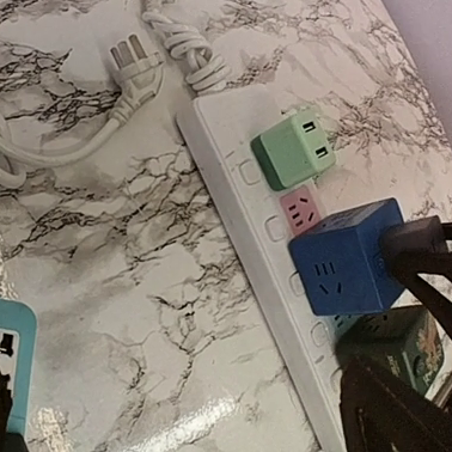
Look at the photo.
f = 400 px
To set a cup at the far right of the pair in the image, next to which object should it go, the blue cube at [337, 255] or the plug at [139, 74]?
the blue cube
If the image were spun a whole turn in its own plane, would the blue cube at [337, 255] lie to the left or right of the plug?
right
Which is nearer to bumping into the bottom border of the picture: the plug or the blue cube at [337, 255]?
the blue cube
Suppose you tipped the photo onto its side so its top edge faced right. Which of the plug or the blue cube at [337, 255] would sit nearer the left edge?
the blue cube
